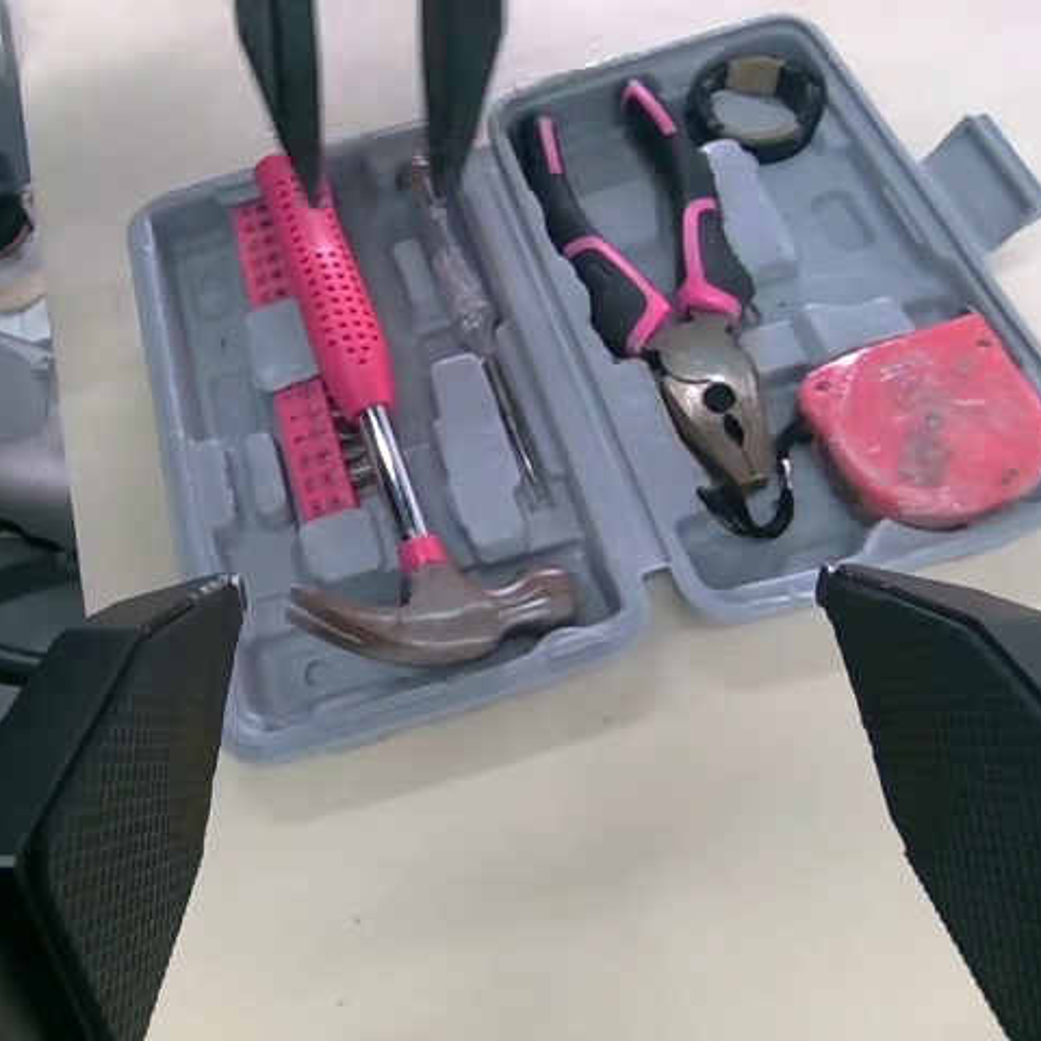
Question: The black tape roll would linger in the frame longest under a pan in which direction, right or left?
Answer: Right.

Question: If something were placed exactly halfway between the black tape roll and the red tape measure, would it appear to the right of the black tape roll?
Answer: Yes.

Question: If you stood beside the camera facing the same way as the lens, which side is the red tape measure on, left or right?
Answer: Right.

